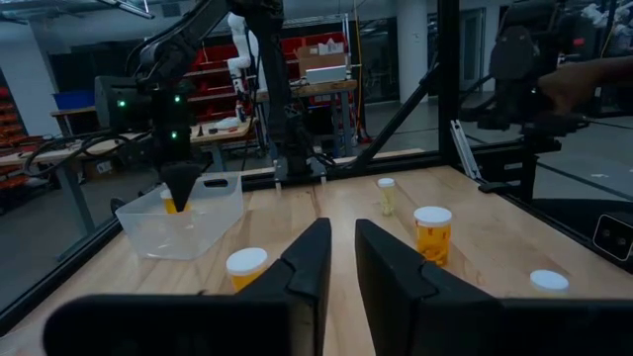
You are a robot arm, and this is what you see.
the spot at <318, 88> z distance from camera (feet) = 7.7
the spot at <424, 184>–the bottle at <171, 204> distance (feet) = 1.6
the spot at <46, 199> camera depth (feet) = 14.0
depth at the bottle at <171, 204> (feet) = 1.8
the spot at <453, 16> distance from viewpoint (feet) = 2.2
